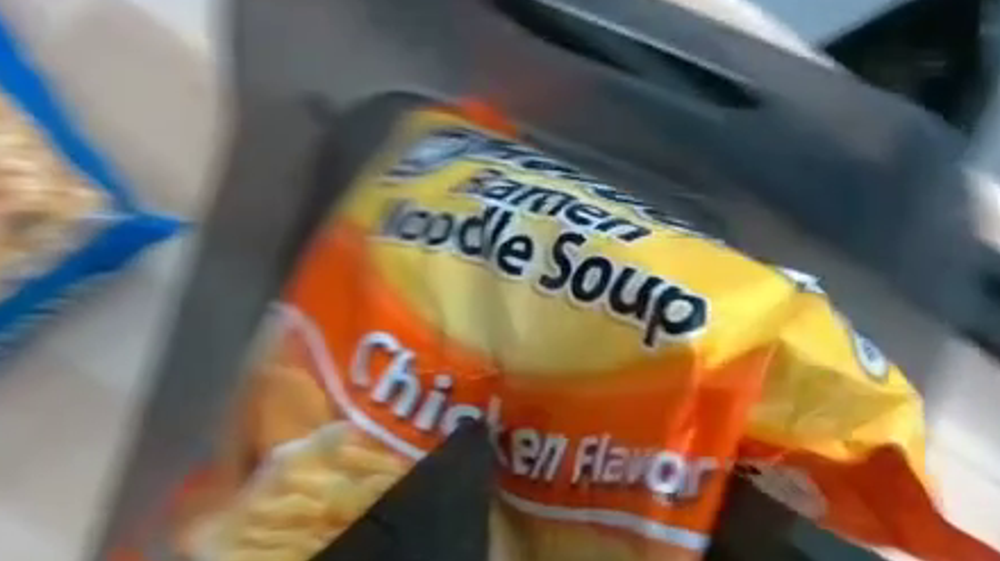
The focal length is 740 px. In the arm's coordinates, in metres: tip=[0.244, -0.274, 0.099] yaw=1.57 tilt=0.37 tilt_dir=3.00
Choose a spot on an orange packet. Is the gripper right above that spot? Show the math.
Orange packet: at (553, 453)
Where the gripper would land: (573, 459)
Offset right in the image ~ -0.006 m
Offset up in the image ~ 0.004 m
Image right, in the arm's axes = (cos(yaw), sin(yaw)) = (cos(1.57), sin(1.57)) = (0.001, 1.000)
Image up, in the arm's axes = (-sin(yaw), cos(yaw)) = (-1.000, 0.001)
Move = offset right * image right + offset up * image up = -0.006 * (0.001, 1.000) + 0.004 * (-1.000, 0.001) = (-0.004, -0.006) m
Goal = tip + move = (0.244, -0.274) + (-0.004, -0.006) = (0.240, -0.280) m
Length of the move = sqrt((-0.004)**2 + (-0.006)**2) = 0.007 m
Lined up (within 0.02 m)? 0.007 < 0.02, so yes
